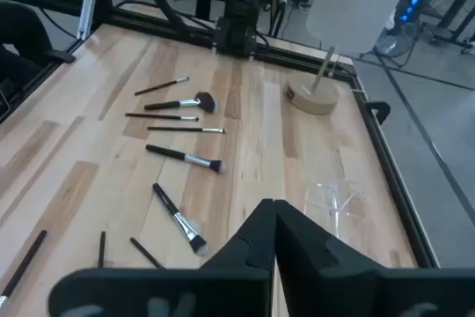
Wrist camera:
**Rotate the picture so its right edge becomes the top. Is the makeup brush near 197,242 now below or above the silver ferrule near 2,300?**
Above

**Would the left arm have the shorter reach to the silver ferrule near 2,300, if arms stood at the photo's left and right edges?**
Yes

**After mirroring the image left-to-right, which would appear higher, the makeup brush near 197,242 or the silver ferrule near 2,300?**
The makeup brush

